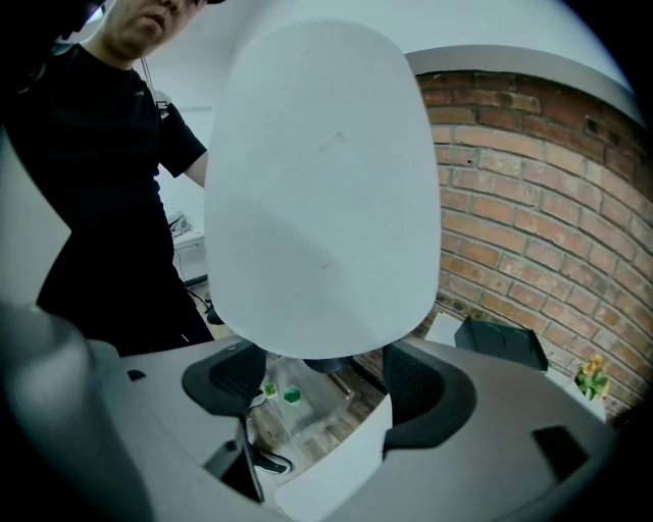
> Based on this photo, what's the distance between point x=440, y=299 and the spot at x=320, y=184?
About 55.8 centimeters.
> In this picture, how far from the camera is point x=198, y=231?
About 126.1 centimeters.
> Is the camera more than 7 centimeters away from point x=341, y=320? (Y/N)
N.
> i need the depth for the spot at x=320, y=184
About 4.6 centimeters.
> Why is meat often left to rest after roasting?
So it keeps its juices
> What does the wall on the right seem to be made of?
Reddish-brown bricks
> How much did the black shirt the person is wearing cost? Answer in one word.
Unknown
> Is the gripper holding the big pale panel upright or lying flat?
It's upright
